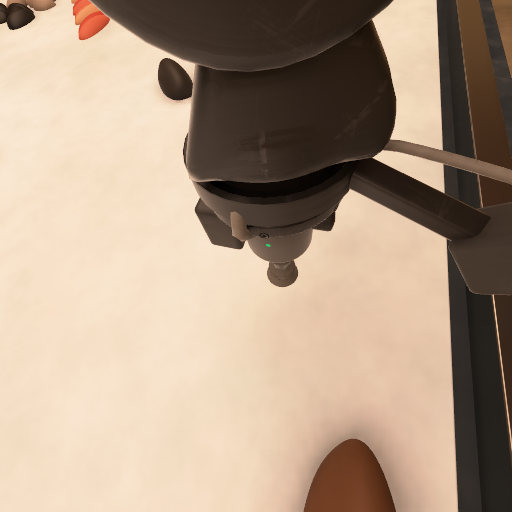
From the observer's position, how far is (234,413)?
21.4 centimetres

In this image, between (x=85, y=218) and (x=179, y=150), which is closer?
(x=85, y=218)

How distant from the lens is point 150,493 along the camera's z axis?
19.5 centimetres

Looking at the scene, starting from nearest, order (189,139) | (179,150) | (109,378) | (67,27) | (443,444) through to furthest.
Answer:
1. (189,139)
2. (443,444)
3. (109,378)
4. (179,150)
5. (67,27)

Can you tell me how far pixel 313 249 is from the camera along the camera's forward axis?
0.914ft

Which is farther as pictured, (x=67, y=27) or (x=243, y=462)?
(x=67, y=27)

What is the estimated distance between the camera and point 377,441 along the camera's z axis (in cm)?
19.4

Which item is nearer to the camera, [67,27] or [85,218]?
[85,218]

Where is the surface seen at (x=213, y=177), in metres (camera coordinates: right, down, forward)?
(-0.013, -0.024, 0.081)

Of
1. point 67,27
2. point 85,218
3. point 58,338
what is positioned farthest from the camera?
point 67,27

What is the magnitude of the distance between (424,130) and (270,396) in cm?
37.7

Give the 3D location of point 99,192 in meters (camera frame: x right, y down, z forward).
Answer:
(-0.220, -0.089, 0.364)

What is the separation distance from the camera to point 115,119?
45.0 centimetres

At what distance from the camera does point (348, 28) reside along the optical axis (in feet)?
0.144

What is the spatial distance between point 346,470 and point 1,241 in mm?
456

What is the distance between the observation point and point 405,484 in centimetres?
18.0

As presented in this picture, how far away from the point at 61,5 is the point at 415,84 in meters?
1.062

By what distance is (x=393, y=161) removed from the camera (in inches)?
12.79

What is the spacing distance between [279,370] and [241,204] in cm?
18.4

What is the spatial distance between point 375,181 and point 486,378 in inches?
9.98

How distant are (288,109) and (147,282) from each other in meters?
0.263

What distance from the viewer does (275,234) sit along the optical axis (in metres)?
0.103

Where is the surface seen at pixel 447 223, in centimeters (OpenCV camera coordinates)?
(6.3, -1.1, 8.5)
